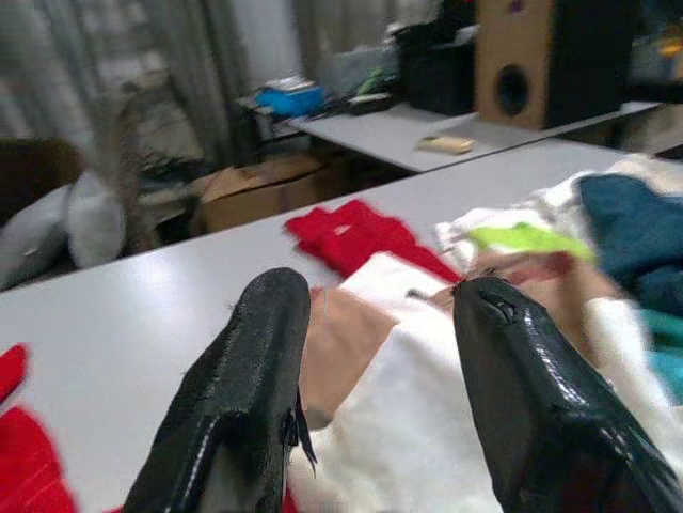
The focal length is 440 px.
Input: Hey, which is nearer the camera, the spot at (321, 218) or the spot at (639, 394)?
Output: the spot at (639, 394)
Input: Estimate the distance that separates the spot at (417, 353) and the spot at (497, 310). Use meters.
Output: 0.162 m
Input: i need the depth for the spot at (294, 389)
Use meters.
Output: 0.079 m
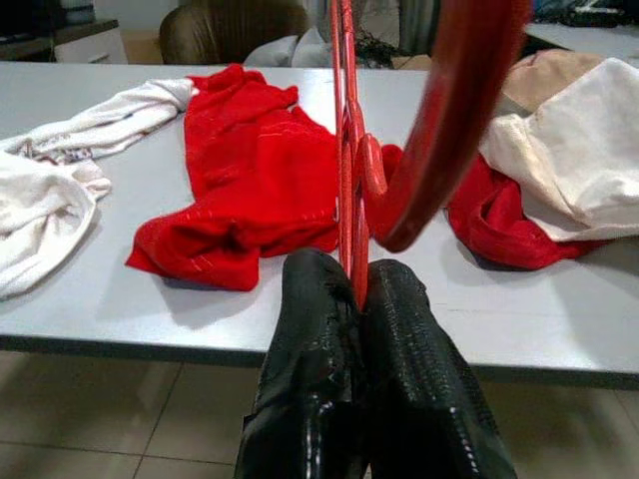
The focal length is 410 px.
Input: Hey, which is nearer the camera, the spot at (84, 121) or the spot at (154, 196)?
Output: the spot at (154, 196)
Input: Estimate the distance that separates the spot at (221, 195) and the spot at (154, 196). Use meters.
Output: 0.102 m
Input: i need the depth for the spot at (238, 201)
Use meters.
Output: 0.292 m
